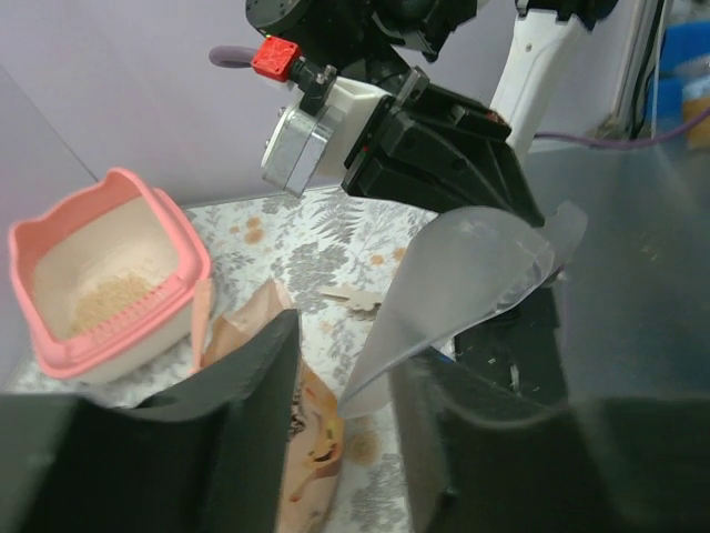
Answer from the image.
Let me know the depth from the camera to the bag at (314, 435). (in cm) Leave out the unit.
38.4
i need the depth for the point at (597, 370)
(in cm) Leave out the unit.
49.2
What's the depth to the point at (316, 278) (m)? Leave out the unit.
0.694
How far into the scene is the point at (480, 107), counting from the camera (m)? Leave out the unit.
0.270
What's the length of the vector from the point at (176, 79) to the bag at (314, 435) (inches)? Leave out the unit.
26.3
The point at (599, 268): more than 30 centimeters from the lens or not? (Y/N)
Y
